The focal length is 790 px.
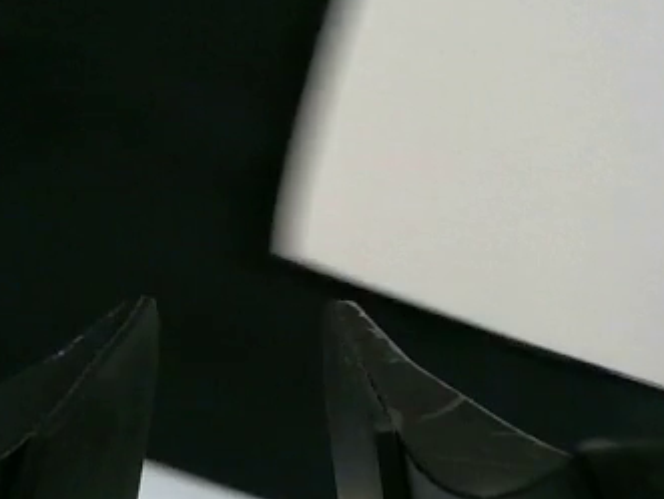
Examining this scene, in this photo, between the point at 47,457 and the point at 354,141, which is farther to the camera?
the point at 354,141

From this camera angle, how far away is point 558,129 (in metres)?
0.331

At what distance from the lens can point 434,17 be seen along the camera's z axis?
11.93 inches

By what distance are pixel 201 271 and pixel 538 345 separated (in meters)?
0.148

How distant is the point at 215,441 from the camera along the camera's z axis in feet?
0.917

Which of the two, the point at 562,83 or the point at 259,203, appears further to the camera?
the point at 562,83

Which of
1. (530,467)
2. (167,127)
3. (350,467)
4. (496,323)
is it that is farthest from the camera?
(496,323)

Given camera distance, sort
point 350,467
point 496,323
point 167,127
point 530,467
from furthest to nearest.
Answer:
point 496,323 → point 167,127 → point 350,467 → point 530,467

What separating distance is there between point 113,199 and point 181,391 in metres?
0.071

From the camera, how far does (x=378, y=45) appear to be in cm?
29.4

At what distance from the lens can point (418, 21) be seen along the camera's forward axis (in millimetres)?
300

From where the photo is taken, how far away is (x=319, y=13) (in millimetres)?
290

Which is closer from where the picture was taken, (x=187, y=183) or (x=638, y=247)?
(x=187, y=183)

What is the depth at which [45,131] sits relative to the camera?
0.249 m

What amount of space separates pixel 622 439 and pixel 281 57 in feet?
0.736

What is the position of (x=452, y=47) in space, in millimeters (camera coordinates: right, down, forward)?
(47, -79, 307)

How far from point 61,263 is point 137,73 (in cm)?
6.9

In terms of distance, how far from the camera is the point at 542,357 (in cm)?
33.7

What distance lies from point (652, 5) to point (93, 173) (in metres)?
0.248

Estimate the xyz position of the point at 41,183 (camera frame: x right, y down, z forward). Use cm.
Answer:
(-9.5, -2.2, 24.9)

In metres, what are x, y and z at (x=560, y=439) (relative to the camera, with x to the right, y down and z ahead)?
(0.097, 0.081, 0.341)

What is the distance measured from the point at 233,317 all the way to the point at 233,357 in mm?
14

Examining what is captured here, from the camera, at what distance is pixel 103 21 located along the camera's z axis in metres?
0.256
